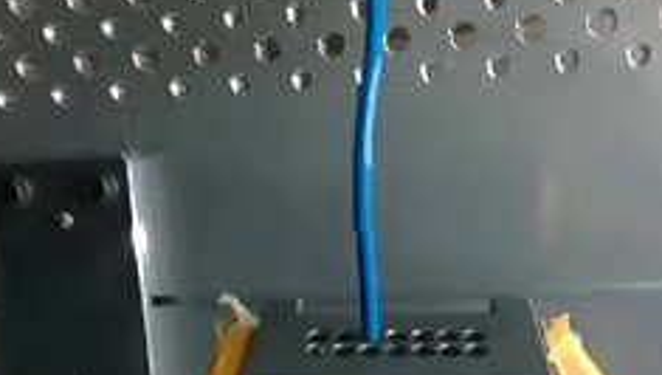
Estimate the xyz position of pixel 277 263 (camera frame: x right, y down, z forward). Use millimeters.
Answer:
(-17, 25, 274)

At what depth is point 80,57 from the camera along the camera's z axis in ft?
0.92

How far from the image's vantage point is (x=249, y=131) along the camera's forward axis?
0.888 ft

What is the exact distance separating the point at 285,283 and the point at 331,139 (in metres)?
0.05

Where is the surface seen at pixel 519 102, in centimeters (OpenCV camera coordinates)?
(5.6, -2.5, 25.2)

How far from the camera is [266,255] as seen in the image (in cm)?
27.4

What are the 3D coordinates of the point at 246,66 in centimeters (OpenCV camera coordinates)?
(-2.6, -3.8, 26.8)

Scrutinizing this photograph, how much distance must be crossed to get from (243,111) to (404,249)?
0.219 feet

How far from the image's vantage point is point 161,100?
0.28 metres

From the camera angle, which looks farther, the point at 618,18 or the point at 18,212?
the point at 18,212

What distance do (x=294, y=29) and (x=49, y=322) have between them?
5.04 inches

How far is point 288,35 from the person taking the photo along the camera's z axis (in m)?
0.26

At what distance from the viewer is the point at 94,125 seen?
281mm

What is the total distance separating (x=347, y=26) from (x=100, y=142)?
0.294ft

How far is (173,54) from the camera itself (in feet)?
0.90

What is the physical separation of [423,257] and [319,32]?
0.251 ft

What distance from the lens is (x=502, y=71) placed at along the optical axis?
25.4cm

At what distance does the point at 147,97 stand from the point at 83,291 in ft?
0.22

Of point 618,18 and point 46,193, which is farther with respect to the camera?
point 46,193

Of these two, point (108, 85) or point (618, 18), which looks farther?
point (108, 85)

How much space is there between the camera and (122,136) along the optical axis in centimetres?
28.0
